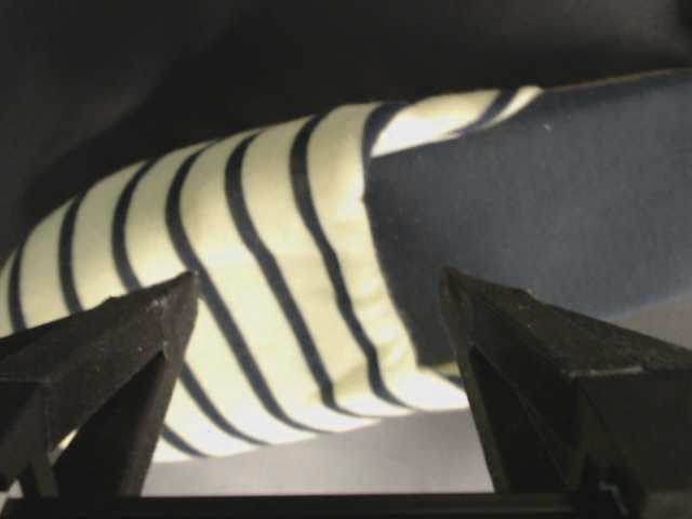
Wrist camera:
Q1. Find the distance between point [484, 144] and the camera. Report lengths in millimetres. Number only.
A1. 200

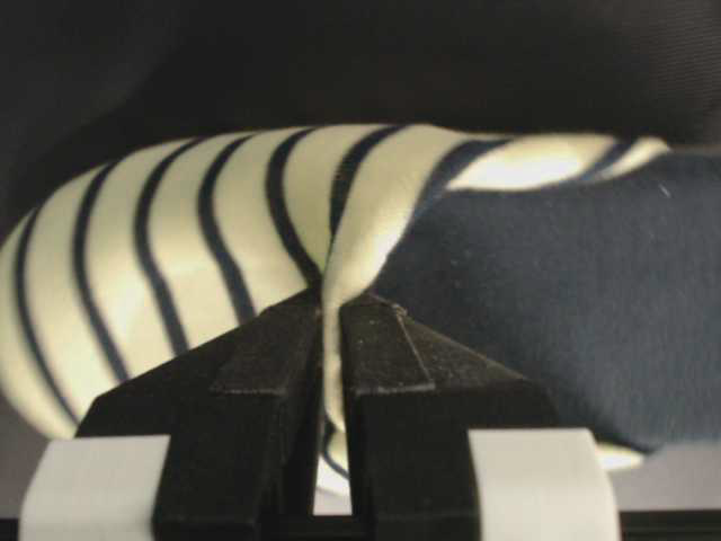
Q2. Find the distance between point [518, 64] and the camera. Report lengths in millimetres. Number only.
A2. 196

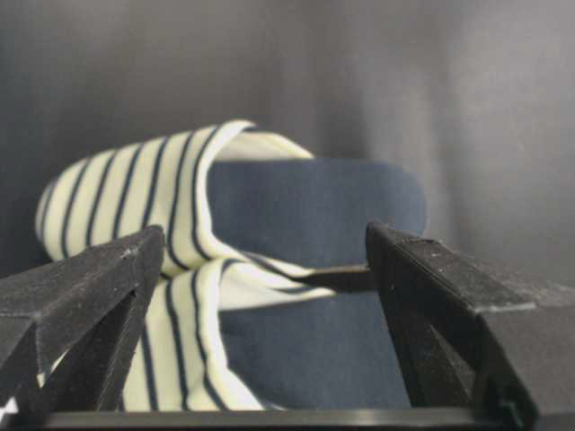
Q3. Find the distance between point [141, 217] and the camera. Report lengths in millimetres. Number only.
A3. 362

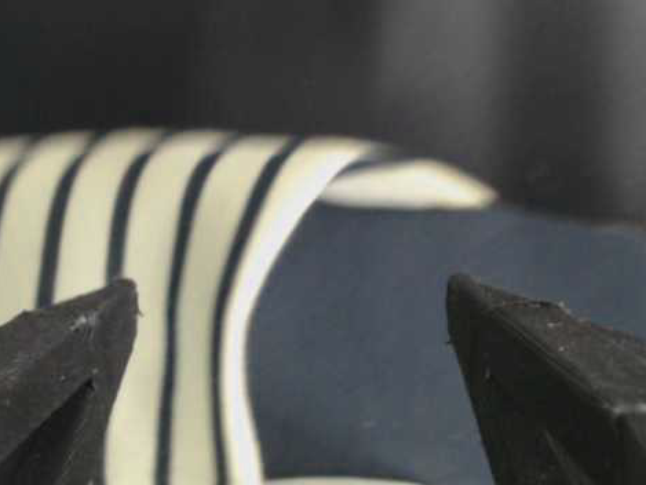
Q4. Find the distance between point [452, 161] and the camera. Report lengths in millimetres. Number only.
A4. 261

